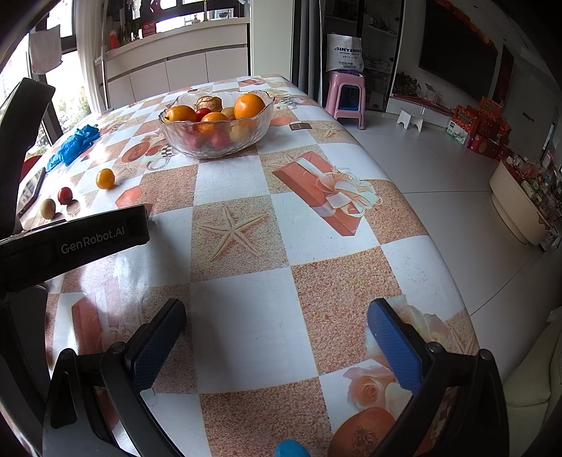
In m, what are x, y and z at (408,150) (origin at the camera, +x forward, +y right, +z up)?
(1.409, 1.080, 0.728)

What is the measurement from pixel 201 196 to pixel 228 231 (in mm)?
47

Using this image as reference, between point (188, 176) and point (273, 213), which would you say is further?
point (188, 176)

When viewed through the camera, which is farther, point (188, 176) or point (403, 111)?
point (403, 111)

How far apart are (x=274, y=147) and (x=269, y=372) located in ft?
0.672

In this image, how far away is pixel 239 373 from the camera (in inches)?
3.68

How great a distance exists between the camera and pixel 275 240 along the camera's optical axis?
0.468 ft

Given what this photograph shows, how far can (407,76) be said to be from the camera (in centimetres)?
147.6

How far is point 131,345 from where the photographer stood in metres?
0.062

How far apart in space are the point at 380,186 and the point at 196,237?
0.522 ft

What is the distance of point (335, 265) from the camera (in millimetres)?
130

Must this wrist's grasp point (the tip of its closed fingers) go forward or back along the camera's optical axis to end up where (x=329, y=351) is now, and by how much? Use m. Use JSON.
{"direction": "back", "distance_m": 0.029}

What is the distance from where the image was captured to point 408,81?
1.521 meters

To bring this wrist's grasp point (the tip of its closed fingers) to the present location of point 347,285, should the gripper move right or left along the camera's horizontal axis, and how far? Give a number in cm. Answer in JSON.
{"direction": "right", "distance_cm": 4.2}

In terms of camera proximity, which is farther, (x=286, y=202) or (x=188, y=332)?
(x=286, y=202)

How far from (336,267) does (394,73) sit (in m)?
2.336

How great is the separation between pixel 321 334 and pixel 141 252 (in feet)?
0.435

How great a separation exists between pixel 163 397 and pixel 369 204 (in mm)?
192

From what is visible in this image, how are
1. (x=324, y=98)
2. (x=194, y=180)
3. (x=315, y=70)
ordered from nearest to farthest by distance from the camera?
(x=194, y=180), (x=315, y=70), (x=324, y=98)

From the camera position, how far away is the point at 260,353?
10.0cm

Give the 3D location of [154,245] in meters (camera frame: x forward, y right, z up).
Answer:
(0.139, -0.088, -0.004)

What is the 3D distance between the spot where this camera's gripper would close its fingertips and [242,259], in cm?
3.3

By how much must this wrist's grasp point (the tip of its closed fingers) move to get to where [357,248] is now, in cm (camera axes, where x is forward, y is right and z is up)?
(0.8, 5.3, 3.1)

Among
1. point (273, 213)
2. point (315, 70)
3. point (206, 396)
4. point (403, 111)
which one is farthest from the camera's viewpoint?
point (403, 111)

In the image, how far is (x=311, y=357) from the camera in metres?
0.098

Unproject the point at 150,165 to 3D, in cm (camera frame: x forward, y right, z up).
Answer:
(20.3, -14.1, 8.4)

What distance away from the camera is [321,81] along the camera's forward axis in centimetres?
119.3
